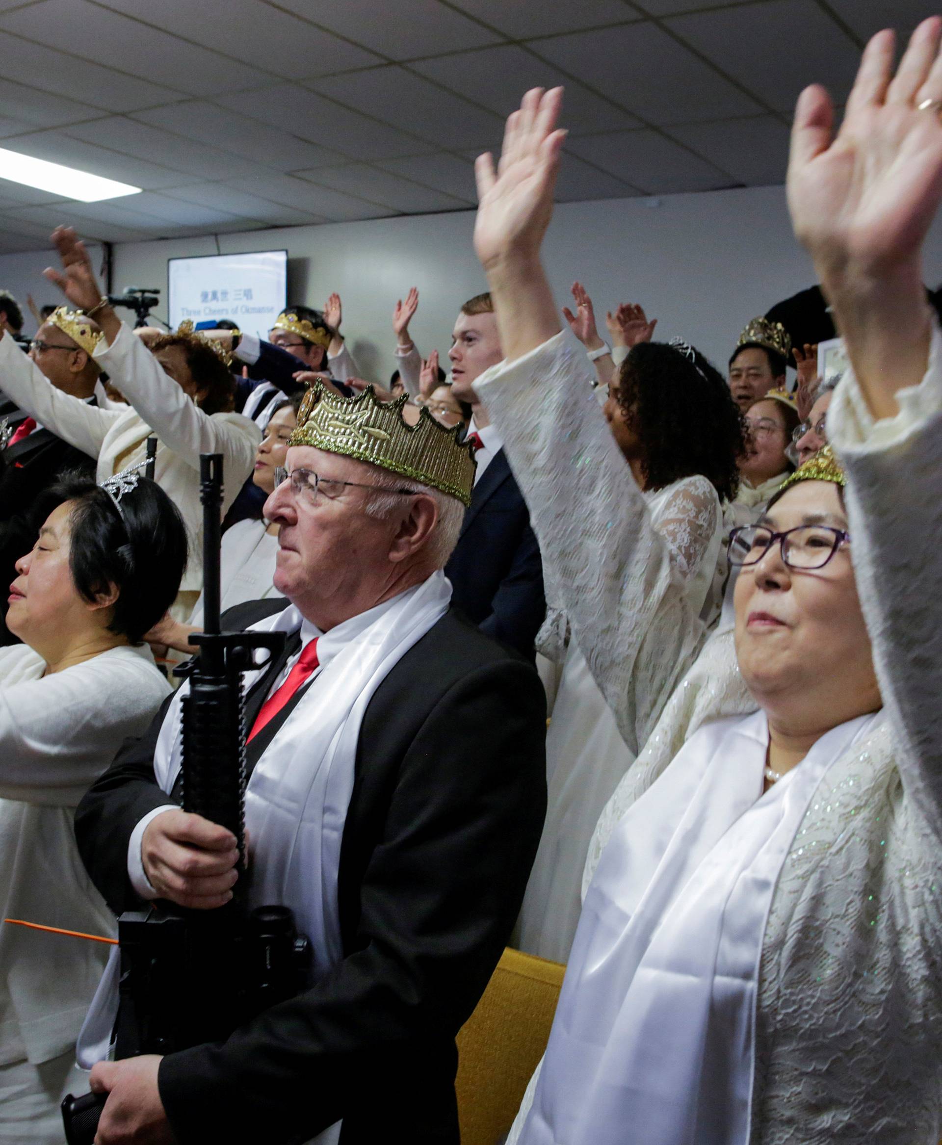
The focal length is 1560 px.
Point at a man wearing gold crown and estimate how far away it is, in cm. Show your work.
Location: (759, 361)
Opposite edges: (741, 409), (774, 322)
Apparent size = sqrt((774 - 741)^2 + (409 - 322)^2) = 93 px
Actual size: about 24.7 cm
Depth = focal length * actual size / apparent size = 1560 * 24.7 / 93 = 414.3 cm
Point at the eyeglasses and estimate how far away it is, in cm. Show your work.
Location: (323, 484)
Opposite edges: (275, 480), (414, 495)
Apparent size = sqrt((414 - 275)^2 + (495 - 480)^2) = 140 px
Actual size: about 16.7 cm
Depth = focal length * actual size / apparent size = 1560 * 16.7 / 140 = 186.1 cm
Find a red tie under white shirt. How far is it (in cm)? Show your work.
Location: (287, 687)
Opposite edges: (246, 742), (318, 638)
Apparent size = sqrt((318 - 246)^2 + (742 - 638)^2) = 126 px
Actual size: about 14.8 cm
Depth = focal length * actual size / apparent size = 1560 * 14.8 / 126 = 183.2 cm
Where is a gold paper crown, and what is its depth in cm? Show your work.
Location: (387, 439)
Opposite edges: (302, 406), (474, 471)
Apparent size = sqrt((474 - 302)^2 + (471 - 406)^2) = 184 px
Actual size: about 21.8 cm
Depth = focal length * actual size / apparent size = 1560 * 21.8 / 184 = 184.8 cm
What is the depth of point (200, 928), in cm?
159.3
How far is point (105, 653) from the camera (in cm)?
212.3
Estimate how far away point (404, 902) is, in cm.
158.5
